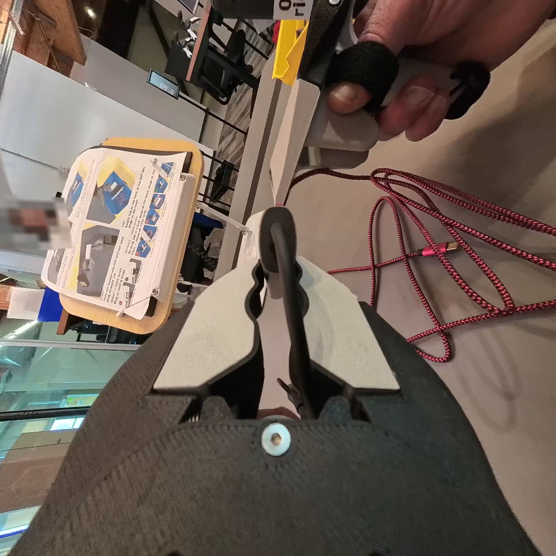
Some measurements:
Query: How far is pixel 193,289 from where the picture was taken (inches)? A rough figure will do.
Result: 155 in.
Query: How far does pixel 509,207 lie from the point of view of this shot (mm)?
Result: 164 mm.
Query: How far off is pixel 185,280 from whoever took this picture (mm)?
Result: 1952 mm.
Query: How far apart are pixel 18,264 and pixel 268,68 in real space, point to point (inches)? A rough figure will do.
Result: 157 in.
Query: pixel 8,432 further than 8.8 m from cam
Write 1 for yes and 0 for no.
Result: 0
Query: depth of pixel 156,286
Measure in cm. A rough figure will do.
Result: 36 cm.
